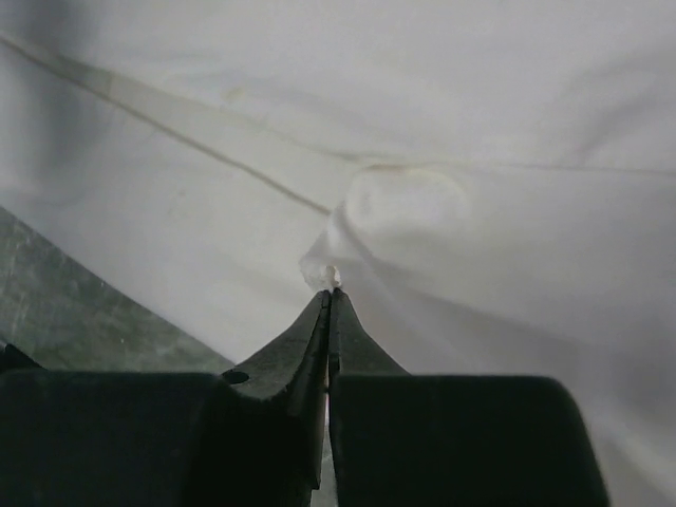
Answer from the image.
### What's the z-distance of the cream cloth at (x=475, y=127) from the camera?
Close to 168 mm.

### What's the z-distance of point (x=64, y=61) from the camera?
Close to 273 mm.

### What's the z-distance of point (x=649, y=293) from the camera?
Close to 150 mm.

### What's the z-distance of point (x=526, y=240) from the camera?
Close to 165 mm.

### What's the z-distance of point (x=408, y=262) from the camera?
Close to 188 mm.

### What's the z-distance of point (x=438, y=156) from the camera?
Close to 178 mm.

